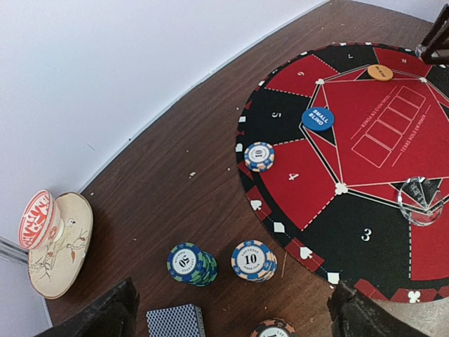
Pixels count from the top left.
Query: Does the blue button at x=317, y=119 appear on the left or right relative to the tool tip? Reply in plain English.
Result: From the hand's current position, the blue button at x=317, y=119 is to the right.
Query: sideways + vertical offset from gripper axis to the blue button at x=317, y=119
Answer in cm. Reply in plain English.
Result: To line the gripper up with the blue button at x=317, y=119 in its own frame, it should move 12.2 cm right and 2.9 cm up.
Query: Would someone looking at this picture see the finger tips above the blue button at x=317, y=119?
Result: No.
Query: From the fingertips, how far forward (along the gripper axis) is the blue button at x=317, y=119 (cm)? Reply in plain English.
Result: To be level with the blue button at x=317, y=119, the gripper must still advance 26.6 cm.
